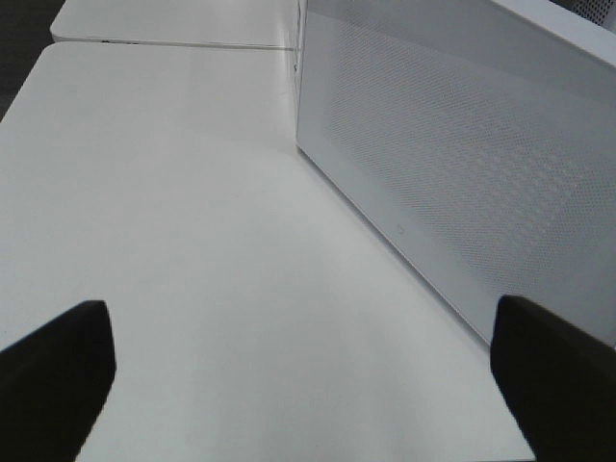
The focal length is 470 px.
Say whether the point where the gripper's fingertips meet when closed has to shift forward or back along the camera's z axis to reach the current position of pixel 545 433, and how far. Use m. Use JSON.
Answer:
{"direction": "back", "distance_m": 0.020}

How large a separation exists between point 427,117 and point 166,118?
1.126 feet

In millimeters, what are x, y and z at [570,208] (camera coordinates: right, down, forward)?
(151, -1, 275)

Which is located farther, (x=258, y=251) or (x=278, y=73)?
(x=278, y=73)

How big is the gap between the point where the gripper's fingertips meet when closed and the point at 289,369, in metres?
0.262

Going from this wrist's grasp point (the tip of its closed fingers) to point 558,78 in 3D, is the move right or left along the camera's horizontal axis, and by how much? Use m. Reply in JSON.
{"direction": "right", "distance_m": 0.133}

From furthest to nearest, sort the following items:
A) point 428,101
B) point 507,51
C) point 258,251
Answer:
point 258,251 → point 428,101 → point 507,51

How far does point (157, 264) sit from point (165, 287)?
2.7 centimetres

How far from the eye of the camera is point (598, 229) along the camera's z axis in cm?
26.5

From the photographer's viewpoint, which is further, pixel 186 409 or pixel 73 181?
pixel 73 181

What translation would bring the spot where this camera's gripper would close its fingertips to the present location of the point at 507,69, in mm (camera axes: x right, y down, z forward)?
(117, -113, 156)

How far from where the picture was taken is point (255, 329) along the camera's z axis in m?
0.388

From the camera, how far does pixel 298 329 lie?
1.279 ft

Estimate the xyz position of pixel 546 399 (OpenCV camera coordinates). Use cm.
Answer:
(5.0, 3.9, 10.0)

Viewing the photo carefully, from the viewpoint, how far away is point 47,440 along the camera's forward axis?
92 millimetres

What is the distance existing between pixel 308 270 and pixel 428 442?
0.166 m

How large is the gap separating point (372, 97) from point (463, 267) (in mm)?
155

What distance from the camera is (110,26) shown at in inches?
28.05

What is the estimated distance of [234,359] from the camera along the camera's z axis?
1.214 ft

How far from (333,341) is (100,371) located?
289mm

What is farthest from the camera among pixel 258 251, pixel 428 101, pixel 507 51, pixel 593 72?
pixel 258 251

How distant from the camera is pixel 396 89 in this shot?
0.365 m

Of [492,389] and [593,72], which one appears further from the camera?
[492,389]

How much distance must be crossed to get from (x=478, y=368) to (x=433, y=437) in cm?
6.9

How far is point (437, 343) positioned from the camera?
387 millimetres

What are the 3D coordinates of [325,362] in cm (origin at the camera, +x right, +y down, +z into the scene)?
(1.5, 11.9, 37.2)

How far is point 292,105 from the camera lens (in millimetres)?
599
